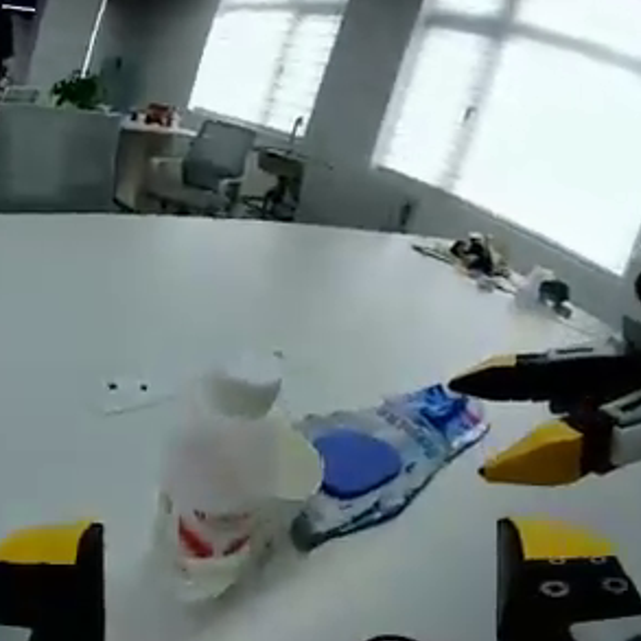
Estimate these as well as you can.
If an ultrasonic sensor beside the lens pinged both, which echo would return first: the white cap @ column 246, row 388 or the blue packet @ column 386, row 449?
the white cap

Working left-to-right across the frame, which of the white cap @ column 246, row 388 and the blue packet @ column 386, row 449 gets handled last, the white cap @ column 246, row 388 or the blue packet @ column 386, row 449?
the blue packet

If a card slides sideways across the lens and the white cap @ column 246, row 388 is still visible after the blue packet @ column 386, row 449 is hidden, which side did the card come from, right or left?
right

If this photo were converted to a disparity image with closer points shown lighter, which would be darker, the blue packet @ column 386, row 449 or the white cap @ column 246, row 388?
the blue packet

